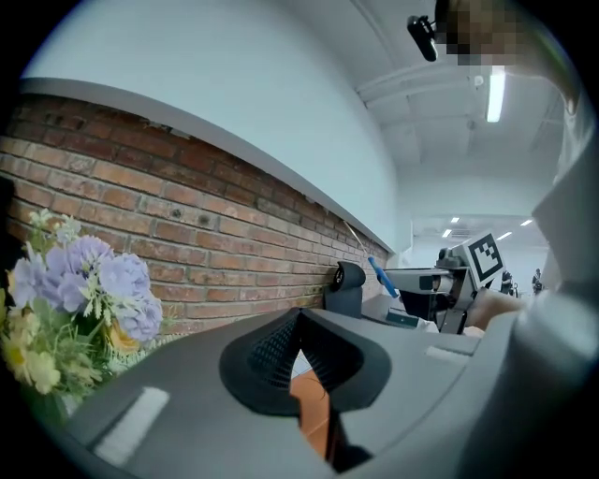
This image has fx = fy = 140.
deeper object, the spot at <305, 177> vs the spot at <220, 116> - The spot at <305, 177>.
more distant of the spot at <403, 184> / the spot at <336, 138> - The spot at <403, 184>.
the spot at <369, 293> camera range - 152.8 cm.
